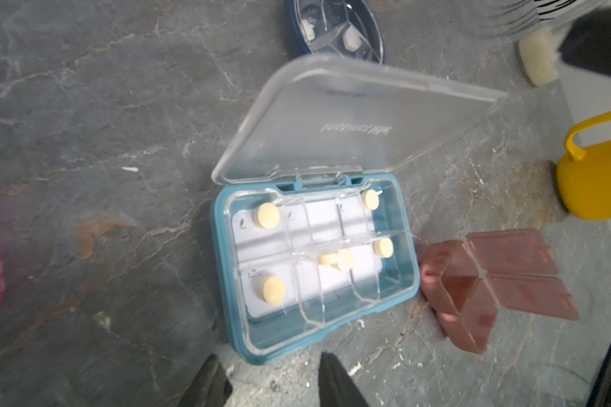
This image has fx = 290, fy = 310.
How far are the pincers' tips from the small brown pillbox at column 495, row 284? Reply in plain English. From the end effector fingertips to the small brown pillbox at column 495, row 284 it is 17 cm.
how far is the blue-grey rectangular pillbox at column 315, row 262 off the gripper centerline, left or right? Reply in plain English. Taken left-right from the claw, the blue-grey rectangular pillbox at column 315, row 262 is located 2 cm right.
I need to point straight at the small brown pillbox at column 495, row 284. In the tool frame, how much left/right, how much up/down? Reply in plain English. The sideways and vertical offset from the gripper's axis to the small brown pillbox at column 495, row 284 is 15 cm right and 4 cm down.
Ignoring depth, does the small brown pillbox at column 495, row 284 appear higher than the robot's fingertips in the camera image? Yes.
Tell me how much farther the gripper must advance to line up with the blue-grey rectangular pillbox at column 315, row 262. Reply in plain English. The approach depth from the fingertips to the blue-grey rectangular pillbox at column 315, row 262 is about 5 cm.
